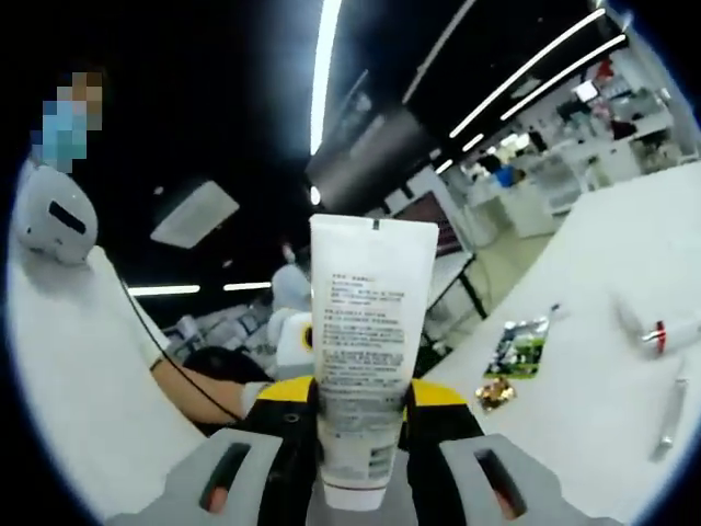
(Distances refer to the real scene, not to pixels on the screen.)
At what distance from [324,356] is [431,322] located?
2199mm

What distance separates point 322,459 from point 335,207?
934 mm

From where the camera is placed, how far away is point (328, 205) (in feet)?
3.207

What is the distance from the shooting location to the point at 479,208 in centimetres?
315.8

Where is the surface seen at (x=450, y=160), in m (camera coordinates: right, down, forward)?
(1.872, -2.461, 4.356)

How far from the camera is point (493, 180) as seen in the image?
100.81 inches

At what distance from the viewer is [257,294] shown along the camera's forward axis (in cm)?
455.1

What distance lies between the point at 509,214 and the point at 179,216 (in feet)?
12.464

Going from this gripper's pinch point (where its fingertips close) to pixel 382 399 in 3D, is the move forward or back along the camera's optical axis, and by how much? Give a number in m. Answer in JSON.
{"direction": "back", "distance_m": 0.029}

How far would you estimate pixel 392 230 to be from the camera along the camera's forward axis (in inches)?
3.69

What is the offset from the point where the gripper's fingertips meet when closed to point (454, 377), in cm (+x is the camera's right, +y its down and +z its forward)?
(18.0, 16.4, 30.7)

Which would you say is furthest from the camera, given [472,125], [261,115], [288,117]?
[472,125]

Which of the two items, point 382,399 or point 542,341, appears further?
point 542,341

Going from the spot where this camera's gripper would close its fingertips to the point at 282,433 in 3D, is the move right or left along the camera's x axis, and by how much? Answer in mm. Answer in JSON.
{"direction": "left", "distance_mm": 37}

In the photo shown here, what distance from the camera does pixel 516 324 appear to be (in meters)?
0.433

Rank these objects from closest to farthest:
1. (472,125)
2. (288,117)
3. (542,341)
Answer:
(542,341), (288,117), (472,125)

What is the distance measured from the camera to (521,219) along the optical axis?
2.315 meters

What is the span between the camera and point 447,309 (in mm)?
2036

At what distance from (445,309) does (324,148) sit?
5.735 feet

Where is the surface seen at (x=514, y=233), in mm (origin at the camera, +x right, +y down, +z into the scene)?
(2238, -602, 2917)

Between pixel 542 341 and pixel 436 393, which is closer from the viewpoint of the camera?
pixel 436 393

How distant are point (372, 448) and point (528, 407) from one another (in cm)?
29.6

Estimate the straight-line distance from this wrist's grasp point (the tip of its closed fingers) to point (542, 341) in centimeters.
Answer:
39.0

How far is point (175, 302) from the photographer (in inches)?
136.78

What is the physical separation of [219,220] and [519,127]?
523.5 centimetres

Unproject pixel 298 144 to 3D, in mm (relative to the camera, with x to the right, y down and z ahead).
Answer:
(-811, -1611, 2474)

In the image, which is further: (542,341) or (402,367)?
(542,341)
